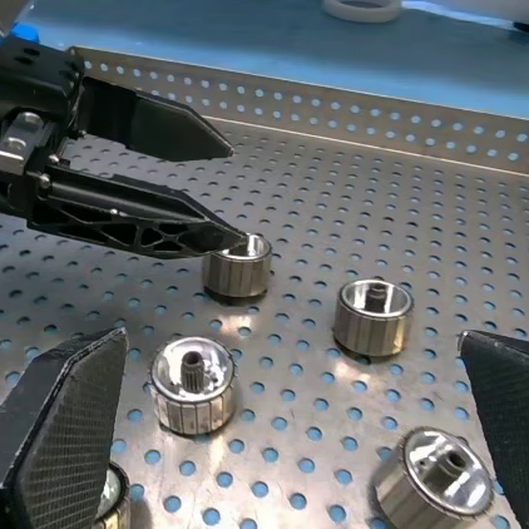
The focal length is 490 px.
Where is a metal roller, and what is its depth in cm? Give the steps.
Position in the image: (374, 307)
Endpoints: (366, 355), (379, 279)
Size in the image = √((379 - 366)² + (355 - 279)²) = 77 px
True size ≈ 3.8 cm
Distance = focal length · true size / size in the image = 490 · 3.8 / 77 = 24.2 cm
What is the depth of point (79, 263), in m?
0.275
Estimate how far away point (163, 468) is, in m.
0.196
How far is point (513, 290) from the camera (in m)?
0.274
